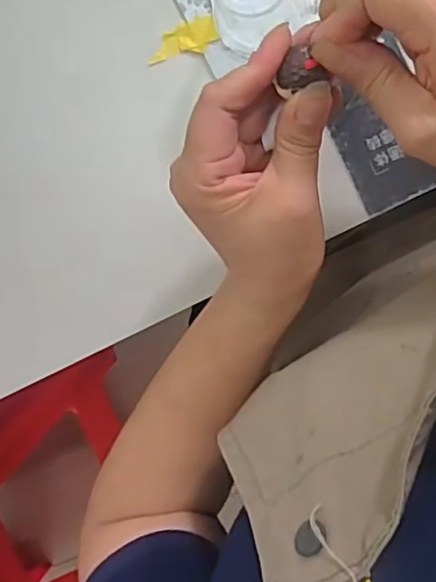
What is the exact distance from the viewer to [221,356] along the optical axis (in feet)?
1.010

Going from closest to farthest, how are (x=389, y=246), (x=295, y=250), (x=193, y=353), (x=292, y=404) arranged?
(x=295, y=250) → (x=292, y=404) → (x=193, y=353) → (x=389, y=246)

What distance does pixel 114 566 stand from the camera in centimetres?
33.1

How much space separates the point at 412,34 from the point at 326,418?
0.165 meters

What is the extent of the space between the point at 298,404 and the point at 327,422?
2.0 cm

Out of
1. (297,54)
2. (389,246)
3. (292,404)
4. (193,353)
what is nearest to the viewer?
(297,54)

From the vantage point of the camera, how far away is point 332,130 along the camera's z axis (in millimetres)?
340

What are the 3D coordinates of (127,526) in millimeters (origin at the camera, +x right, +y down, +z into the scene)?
(-45, 120, 341)

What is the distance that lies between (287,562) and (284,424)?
0.198 feet

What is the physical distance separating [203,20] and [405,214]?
0.685 feet

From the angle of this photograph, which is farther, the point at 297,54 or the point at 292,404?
the point at 292,404

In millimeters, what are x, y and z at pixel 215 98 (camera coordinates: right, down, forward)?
(-1, -80, 236)

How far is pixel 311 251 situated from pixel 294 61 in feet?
0.276

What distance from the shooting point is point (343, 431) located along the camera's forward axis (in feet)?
0.855

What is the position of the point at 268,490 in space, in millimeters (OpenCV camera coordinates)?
(23, 83, 268)

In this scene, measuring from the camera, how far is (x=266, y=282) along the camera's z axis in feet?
0.886

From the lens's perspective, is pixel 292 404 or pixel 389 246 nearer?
pixel 292 404

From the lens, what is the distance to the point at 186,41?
0.344 m

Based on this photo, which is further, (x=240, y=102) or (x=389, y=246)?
(x=389, y=246)

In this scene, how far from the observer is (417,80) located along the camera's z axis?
8.54 inches

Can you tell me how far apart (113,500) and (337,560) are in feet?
0.536

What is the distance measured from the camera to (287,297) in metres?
0.278

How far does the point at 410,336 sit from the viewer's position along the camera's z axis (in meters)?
0.279
